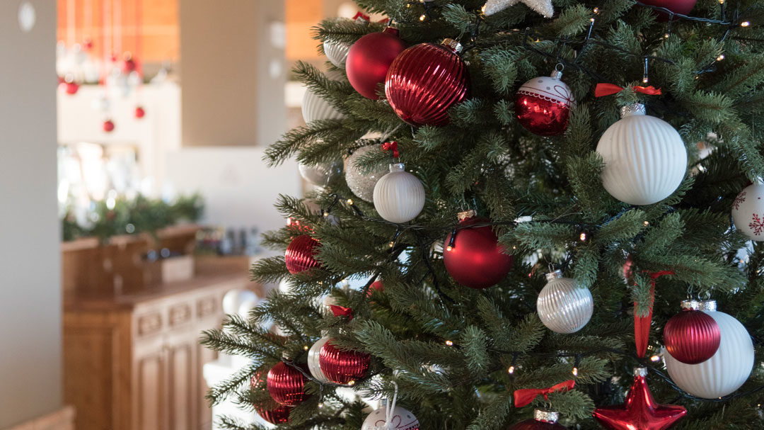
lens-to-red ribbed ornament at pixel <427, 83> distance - 1009 mm.
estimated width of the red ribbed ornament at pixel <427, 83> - 71 mm.
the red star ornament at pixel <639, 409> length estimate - 88 mm.
